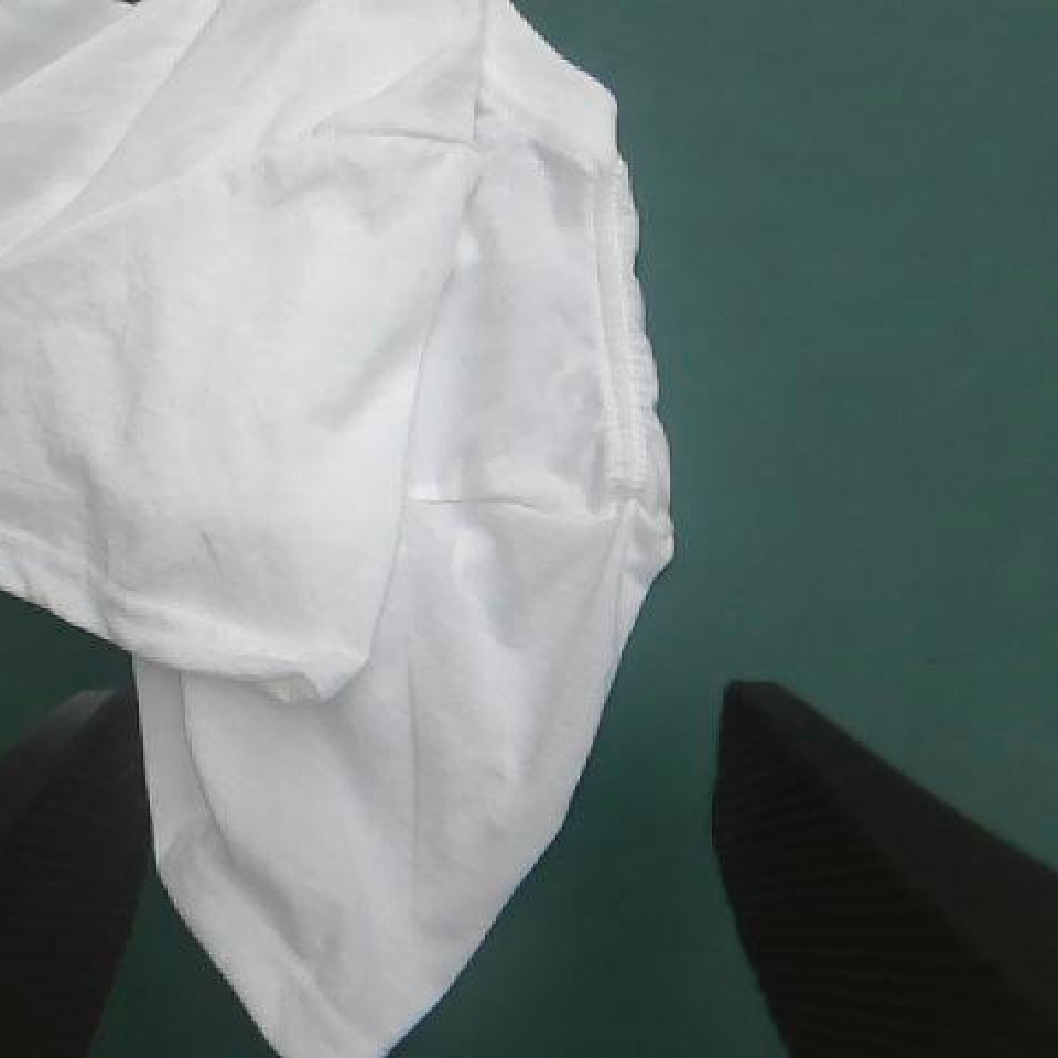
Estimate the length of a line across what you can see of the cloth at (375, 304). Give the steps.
True size ~ 24.6 cm
Edge pixels: (6, 589), (614, 122)
Size in the image = sqrt((614 - 6)**2 + (589 - 122)**2) = 767 px
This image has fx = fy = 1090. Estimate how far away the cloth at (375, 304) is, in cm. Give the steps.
Depth = focal length * true size / size in the image = 1090 * 24.6 / 767 = 35.0 cm
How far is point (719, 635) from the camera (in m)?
0.319
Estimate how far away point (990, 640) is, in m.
0.306
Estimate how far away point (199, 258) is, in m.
0.358
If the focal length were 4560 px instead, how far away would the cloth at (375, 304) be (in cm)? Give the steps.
Depth = focal length * true size / size in the image = 4560 * 24.6 / 767 = 146.3 cm
